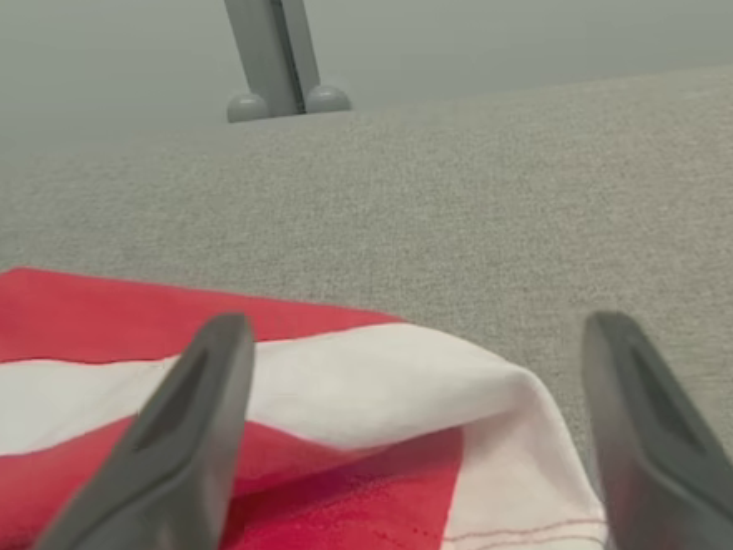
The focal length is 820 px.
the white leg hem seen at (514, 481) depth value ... 0.176 m
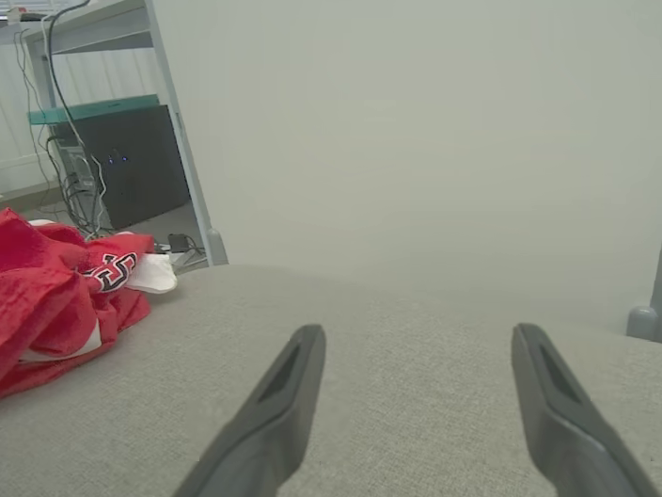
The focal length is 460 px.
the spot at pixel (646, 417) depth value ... 0.252 m
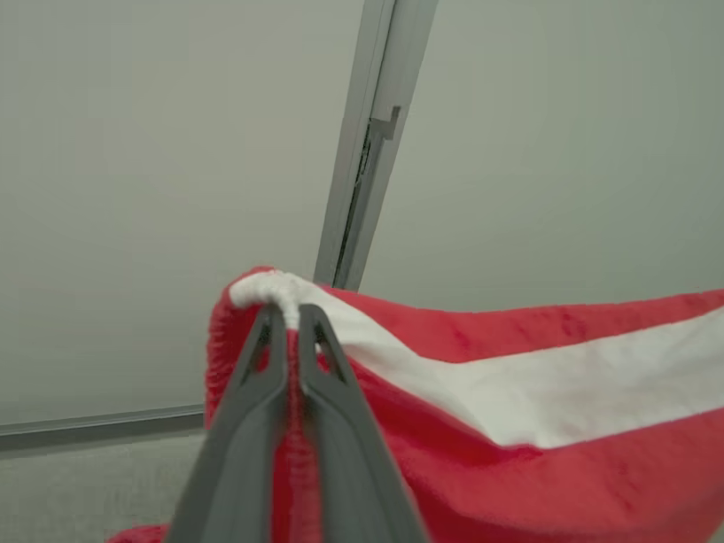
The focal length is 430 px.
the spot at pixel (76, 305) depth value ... 0.455 m
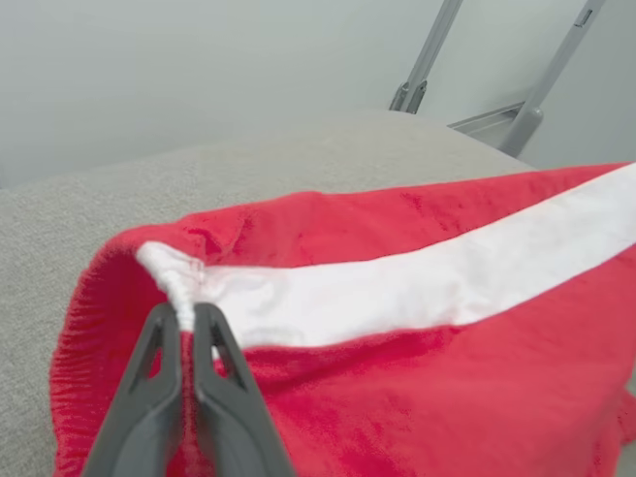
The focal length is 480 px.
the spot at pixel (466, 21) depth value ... 1.231 m
